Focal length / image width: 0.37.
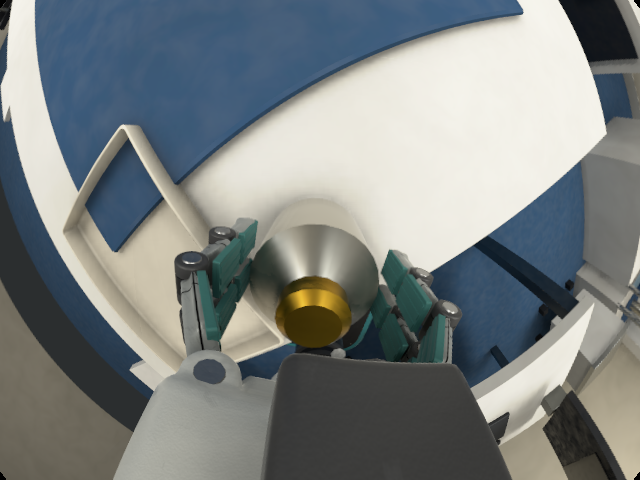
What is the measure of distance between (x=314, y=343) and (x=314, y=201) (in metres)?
0.117

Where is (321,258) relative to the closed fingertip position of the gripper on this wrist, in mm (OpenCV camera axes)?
(2, -13, -16)

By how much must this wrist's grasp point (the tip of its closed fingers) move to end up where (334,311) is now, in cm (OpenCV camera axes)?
(0.9, 1.3, -3.3)

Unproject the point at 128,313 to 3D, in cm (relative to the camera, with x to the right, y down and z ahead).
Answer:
(-26.8, 10.3, 24.7)

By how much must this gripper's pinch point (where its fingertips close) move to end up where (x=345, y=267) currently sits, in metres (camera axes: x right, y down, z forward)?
(0.016, -0.007, -0.013)

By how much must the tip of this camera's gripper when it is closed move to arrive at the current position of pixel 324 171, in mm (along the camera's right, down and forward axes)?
(6, -84, 59)

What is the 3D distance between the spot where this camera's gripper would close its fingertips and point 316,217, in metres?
0.038

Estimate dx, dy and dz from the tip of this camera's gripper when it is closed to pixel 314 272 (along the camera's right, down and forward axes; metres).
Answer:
(-0.001, -0.005, -0.019)

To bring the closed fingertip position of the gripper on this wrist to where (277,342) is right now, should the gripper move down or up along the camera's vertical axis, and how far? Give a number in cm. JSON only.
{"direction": "down", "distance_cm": 8.8}

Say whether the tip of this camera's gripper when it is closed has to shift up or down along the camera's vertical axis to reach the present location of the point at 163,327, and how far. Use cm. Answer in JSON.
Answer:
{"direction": "down", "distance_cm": 10.3}

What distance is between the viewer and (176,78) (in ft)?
0.516

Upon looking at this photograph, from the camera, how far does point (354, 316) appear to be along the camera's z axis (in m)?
0.152

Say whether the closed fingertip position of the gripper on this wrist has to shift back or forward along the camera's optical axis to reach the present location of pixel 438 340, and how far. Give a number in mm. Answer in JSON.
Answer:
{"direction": "back", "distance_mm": 74}

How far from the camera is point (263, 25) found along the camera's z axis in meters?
0.144

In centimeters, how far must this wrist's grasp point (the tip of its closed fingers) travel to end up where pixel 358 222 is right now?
9.5

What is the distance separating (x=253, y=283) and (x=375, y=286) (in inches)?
3.17

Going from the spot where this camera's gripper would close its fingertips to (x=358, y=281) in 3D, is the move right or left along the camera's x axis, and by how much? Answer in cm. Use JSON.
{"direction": "right", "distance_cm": 2.5}

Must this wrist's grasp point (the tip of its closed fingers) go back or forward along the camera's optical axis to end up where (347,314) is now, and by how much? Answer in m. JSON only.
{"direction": "back", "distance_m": 0.028}

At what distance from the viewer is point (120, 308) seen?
9.35 inches
